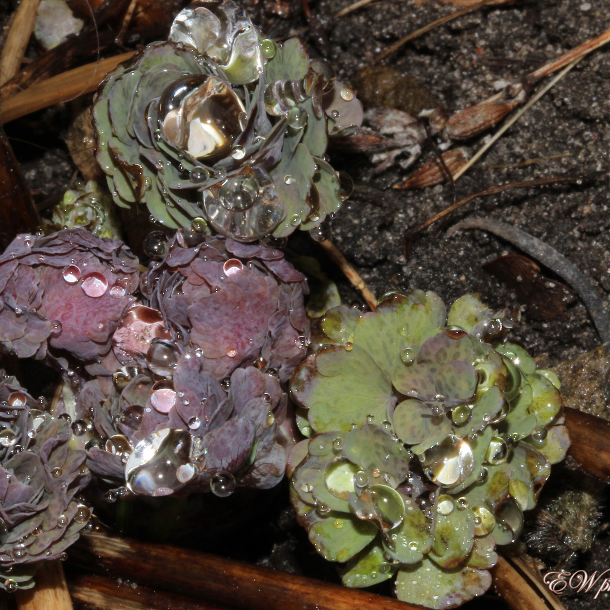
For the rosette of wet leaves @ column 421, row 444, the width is 0.023 m.
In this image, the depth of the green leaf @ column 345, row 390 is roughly 0.081 m.
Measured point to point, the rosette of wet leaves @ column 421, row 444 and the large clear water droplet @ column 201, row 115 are 0.029 m apart.
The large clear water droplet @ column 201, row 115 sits 0.077 m from the camera.
